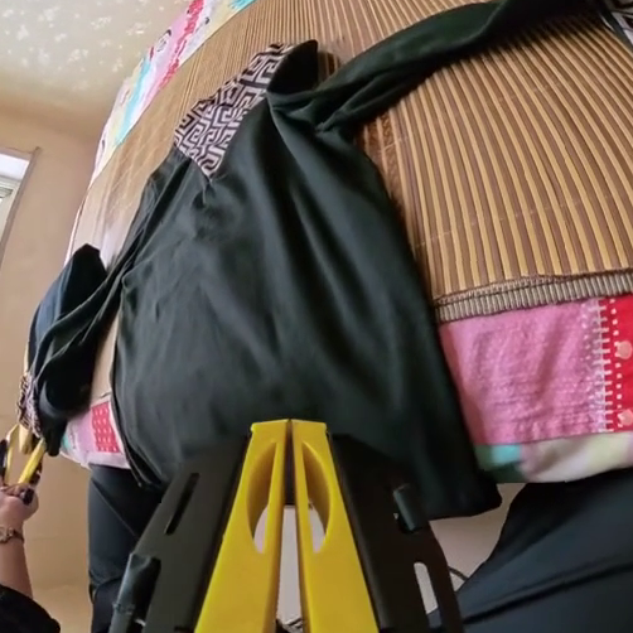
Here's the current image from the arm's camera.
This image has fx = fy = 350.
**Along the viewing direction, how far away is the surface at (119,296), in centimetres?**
Approx. 54.0 centimetres

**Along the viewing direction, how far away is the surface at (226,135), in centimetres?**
Approx. 42.7 centimetres

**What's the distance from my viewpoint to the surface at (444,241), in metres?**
Approx. 0.204 metres

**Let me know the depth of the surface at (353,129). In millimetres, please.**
Approx. 292 millimetres

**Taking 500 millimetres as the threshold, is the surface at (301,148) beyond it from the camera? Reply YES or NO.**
NO

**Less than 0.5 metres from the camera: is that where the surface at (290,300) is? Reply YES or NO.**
YES

